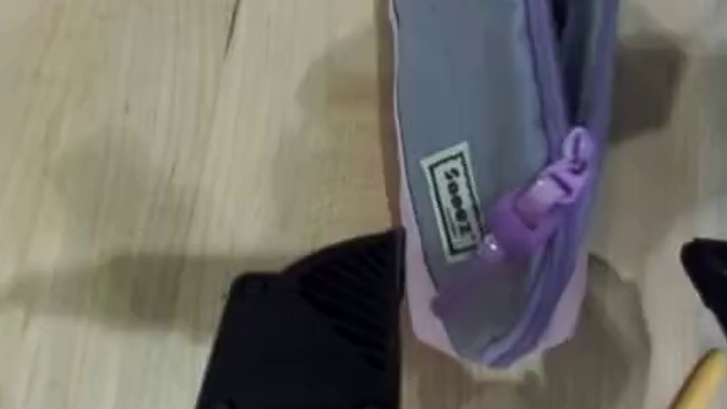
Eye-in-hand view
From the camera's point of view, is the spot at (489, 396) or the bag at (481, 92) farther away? spot at (489, 396)
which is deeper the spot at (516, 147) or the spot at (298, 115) spot at (298, 115)
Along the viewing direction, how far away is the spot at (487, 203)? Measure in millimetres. 199
